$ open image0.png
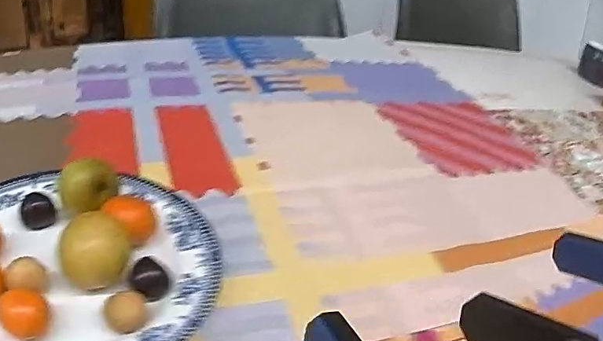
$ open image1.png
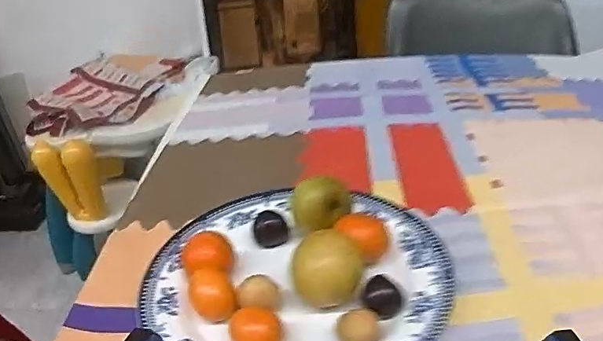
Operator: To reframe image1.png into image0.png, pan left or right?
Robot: Right
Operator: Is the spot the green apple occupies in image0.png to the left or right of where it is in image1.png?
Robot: Left
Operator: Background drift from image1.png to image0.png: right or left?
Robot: Left
